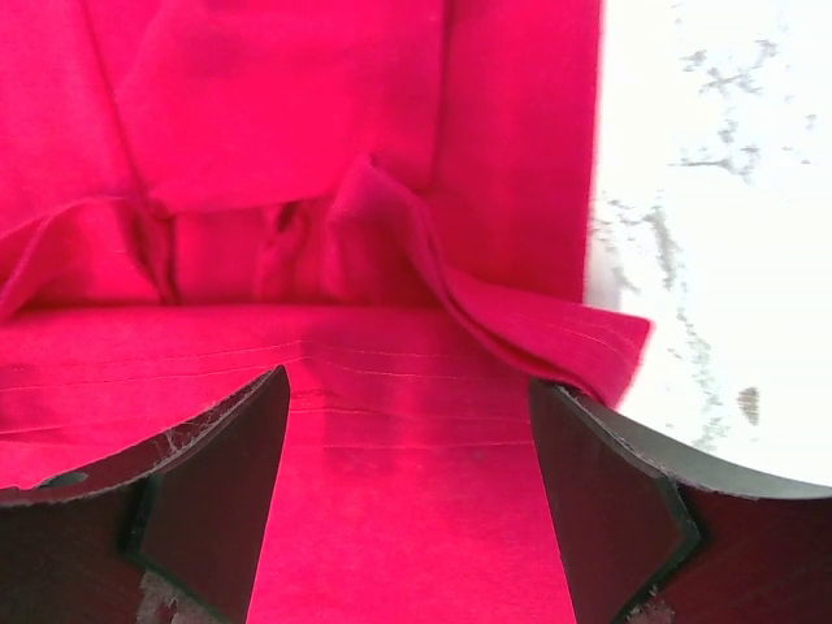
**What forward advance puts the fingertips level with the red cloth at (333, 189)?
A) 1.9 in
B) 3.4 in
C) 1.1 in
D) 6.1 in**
A

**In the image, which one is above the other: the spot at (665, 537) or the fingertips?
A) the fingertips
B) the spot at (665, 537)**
A

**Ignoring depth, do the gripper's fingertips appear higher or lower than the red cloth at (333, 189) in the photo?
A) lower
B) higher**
A

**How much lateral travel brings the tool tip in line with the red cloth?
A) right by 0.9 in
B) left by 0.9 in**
B

